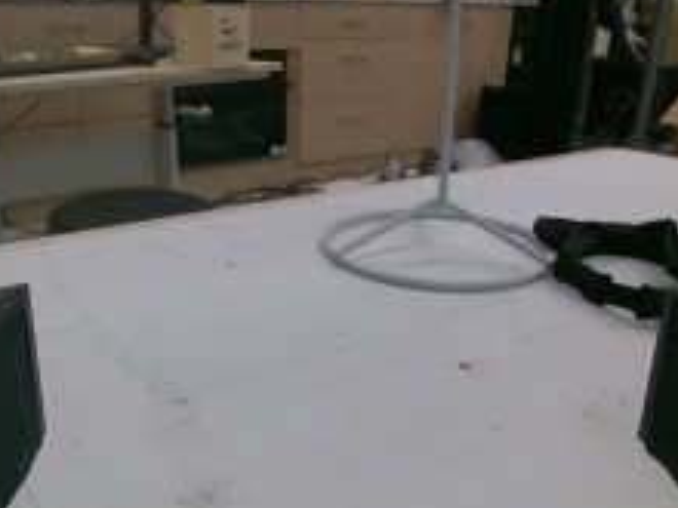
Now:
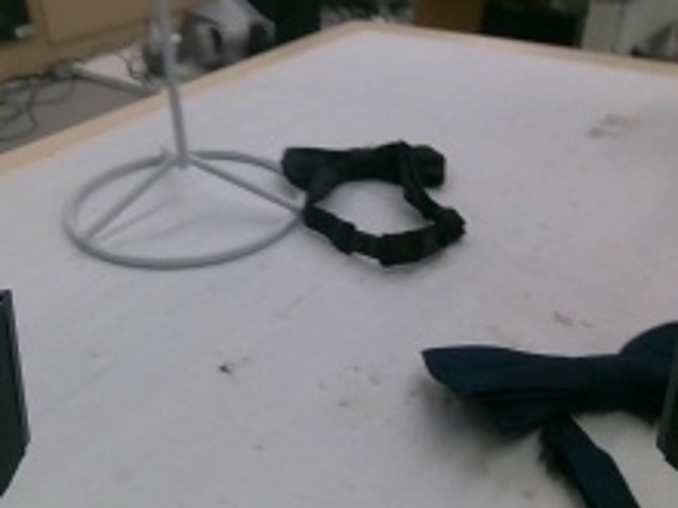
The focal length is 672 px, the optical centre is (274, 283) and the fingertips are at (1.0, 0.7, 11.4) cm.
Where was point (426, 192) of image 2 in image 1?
out of view
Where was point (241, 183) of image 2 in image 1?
[494, 231]
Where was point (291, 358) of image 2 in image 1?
[533, 371]
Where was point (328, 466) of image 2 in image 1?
[567, 457]
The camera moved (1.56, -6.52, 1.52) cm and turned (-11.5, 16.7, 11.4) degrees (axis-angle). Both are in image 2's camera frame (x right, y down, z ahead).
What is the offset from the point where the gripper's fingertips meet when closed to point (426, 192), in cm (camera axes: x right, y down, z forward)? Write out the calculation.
Same point in image 1: out of view, so can't triangulate
Depth: about 35.8 cm
Right of the camera = (x - centre x) * depth / focal length = (426 - 274) * 35.8 / 672 = 8.1 cm
Down from the camera = (y - centre y) * depth / focal length = (192 - 283) * 35.8 / 672 = -4.8 cm
Offset = (right, down, depth) - fingertips = (8.1, -4.8, 35.8) - (1.0, 0.7, 11.4) = (7.1, -5.5, 24.4) cm
Between the fingers? no
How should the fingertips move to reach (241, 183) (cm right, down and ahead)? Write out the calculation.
Same point in image 1: (494, 231)
Lens distortion: small
Corrected for the turn = (494, 231) rotated by (11.5, -16.7, -11.4) degrees = (268, 74)
Shift in y = 74 - 183 = -109 px
Pixels from centre = 74 - 283 = -209 px
Depth = (focal length * move down - pixels from centre * move ahead) / shift = (672 * (-6.52) - (-209) * 1.52) / (-109) = (-4381.44 - (-317.68)) / (-109) = -4063.76 / (-109) = 37.3 cm
Right of the camera = (x - centre x) * depth / focal length = (241 - 274) * 37.3 / 672 = -1.8 cm
Down from the camera = (y - centre y) * depth / focal length = (183 - 283) * 37.3 / 672 = -5.6 cm
Offset = (right, down, depth) - fingertips = (-1.8, -5.6, 37.3) - (1.0, 0.7, 11.4) = (-2.8, -6.3, 25.9) cm
Between the fingers? no
